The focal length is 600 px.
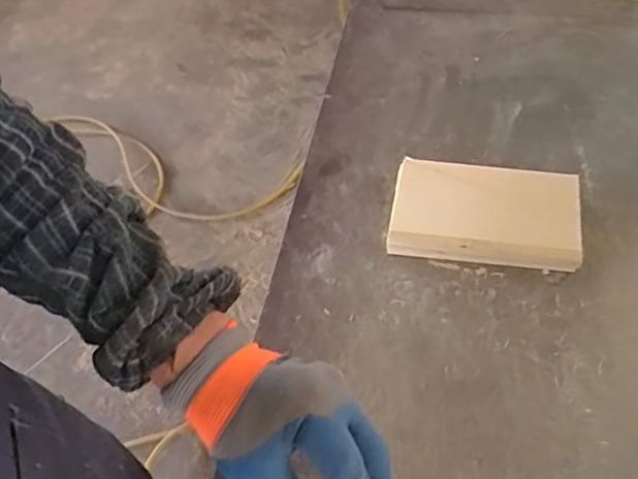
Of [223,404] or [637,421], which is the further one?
[637,421]

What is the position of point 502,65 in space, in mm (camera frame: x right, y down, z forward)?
(250, -237, 821)

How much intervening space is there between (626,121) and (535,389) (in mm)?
436

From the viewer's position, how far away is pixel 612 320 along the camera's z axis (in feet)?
1.864

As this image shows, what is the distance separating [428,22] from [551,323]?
0.580 m

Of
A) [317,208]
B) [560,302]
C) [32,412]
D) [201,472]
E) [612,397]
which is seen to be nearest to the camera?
[32,412]

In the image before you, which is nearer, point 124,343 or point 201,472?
point 124,343

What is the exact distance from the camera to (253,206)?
1.654m

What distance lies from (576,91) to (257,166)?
118.4 centimetres

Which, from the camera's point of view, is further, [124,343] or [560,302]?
[560,302]

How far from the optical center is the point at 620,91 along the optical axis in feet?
2.693

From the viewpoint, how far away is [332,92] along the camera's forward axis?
78.2 centimetres

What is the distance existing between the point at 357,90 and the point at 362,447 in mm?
557

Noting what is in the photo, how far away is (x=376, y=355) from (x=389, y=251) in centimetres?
11.8

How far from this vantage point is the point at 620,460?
48.2 centimetres

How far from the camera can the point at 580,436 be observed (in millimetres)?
497

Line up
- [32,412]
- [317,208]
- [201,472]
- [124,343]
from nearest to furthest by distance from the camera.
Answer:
[124,343], [32,412], [317,208], [201,472]

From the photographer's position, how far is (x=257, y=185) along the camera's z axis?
184.5cm

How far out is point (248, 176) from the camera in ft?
6.089

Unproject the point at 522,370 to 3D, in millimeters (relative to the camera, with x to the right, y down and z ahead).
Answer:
(182, 116, 536)

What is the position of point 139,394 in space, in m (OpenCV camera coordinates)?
(-0.425, 0.369, 1.428)

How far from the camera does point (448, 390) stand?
0.531m

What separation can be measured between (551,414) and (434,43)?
547 millimetres
